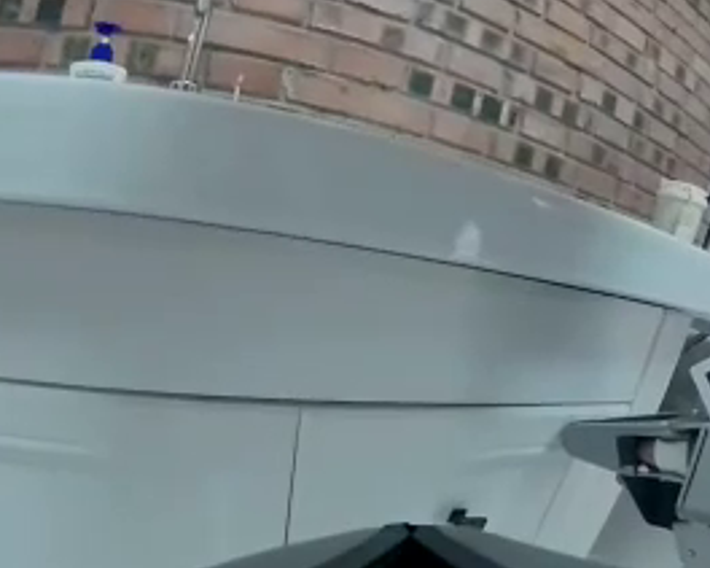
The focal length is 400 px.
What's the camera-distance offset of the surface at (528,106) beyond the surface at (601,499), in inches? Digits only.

15

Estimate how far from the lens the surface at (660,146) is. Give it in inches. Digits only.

32

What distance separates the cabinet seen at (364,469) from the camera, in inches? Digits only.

10

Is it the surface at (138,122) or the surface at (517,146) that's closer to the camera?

surface at (138,122)

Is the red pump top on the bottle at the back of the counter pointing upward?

The pump top is blue, not red.

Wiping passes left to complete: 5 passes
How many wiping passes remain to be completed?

There are 5 passes remaining.

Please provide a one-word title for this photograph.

Countertop

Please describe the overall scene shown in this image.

The image shows a pale counter above smooth, light-coloured cabinet panels, set against a wall patterned with brown bricks and small dark squares. A dispenser and a slim metallic fixture are at the back on the left, and a whitish container is at the right. Parts of grey and black mechanical equipment appear along the right and bottom edges.

